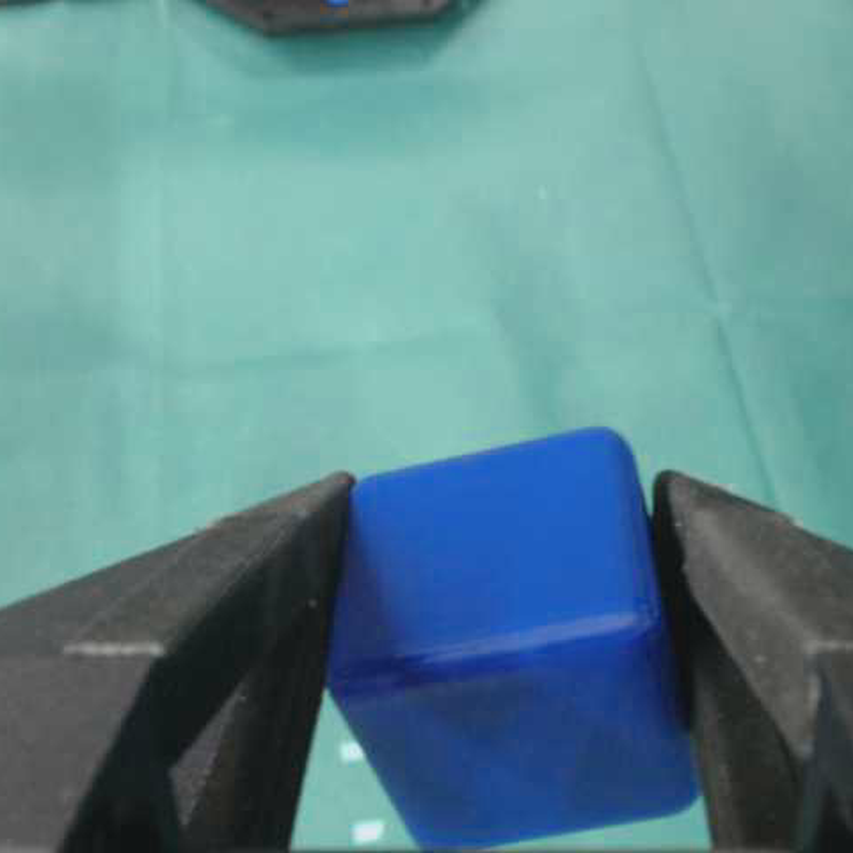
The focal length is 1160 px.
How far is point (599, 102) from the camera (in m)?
0.518
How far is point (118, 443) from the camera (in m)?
0.443
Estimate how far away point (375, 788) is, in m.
0.391
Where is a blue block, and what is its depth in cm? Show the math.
Pixel: (502, 661)
Edges: (329, 677), (661, 615)
Size in the image = sqrt((661 - 329)^2 + (677 - 615)^2) = 338 px
True size ≈ 3.6 cm
Distance = focal length * true size / size in the image = 1160 * 3.6 / 338 = 12.4 cm
